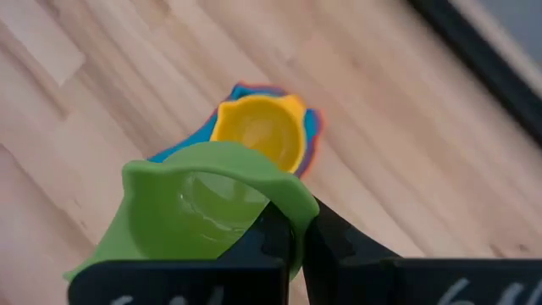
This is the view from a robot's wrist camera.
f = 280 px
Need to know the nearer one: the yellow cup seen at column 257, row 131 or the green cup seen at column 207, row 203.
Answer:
the green cup
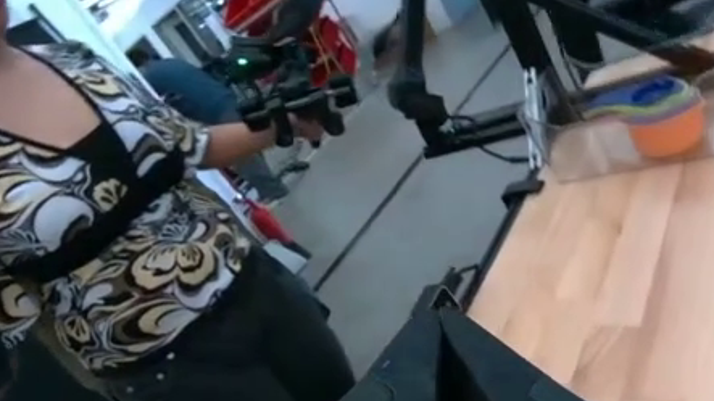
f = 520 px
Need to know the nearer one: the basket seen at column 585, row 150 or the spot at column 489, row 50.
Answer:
the basket seen at column 585, row 150
